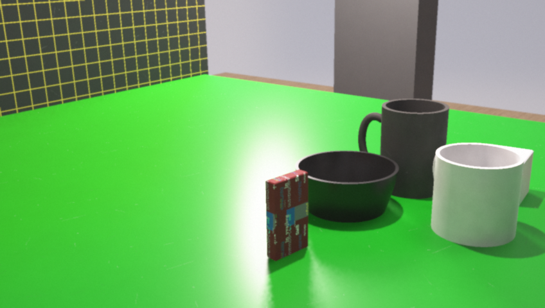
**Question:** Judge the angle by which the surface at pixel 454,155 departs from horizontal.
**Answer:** around 90 deg

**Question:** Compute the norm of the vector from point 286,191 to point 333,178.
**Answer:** around 7.0 inches

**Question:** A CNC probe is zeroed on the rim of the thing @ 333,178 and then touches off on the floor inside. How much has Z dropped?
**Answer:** around 1.8 inches

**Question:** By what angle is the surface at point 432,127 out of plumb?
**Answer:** around 0 deg

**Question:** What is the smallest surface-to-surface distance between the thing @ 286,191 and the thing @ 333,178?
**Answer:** around 1.9 inches

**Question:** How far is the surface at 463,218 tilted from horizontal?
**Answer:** around 90 deg

